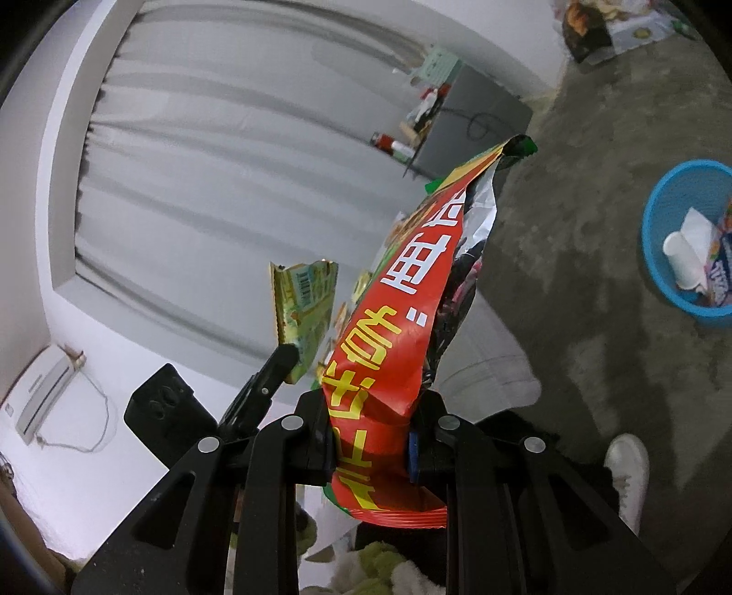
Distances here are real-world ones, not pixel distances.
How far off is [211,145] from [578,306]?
1.57m

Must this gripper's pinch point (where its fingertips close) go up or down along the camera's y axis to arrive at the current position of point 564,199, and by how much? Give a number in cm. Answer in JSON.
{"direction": "up", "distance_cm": 36.0}

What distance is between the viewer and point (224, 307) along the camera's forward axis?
1384mm

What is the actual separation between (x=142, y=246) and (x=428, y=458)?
1747 mm

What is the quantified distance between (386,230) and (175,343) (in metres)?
1.35

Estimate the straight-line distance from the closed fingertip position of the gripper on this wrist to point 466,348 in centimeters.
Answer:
18.0

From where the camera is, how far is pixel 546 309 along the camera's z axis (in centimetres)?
68.5

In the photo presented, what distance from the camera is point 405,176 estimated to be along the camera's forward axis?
46.16 inches

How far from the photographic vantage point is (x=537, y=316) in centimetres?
71.2

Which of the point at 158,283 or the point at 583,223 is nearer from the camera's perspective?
the point at 583,223

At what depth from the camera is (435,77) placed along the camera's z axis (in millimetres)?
913

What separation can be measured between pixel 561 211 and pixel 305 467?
3.108ft

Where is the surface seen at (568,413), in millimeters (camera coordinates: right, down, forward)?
(453, 261, 500)

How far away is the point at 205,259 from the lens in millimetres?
1257

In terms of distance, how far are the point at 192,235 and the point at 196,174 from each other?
0.31 m

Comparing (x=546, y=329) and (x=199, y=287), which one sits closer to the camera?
(x=546, y=329)

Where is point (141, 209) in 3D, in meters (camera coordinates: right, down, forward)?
(-1.262, -0.499, 1.083)

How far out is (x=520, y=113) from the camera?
3.040ft

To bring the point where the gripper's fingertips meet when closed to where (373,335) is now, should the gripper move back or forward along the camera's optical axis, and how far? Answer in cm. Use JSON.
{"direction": "back", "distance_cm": 4.2}

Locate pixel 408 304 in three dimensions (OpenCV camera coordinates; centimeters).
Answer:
(1.1, 0.1, 8.7)

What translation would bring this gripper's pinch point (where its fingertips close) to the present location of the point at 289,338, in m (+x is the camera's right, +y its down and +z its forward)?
(-0.067, -0.008, 0.084)

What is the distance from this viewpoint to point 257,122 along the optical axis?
1.02m

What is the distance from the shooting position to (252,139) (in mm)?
1048

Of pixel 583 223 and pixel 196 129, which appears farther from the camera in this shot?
pixel 196 129

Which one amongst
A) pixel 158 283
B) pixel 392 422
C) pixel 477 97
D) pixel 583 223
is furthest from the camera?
pixel 158 283

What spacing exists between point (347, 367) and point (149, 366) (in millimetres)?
1788

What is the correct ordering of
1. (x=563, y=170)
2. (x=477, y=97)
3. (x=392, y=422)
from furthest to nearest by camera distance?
(x=477, y=97), (x=563, y=170), (x=392, y=422)
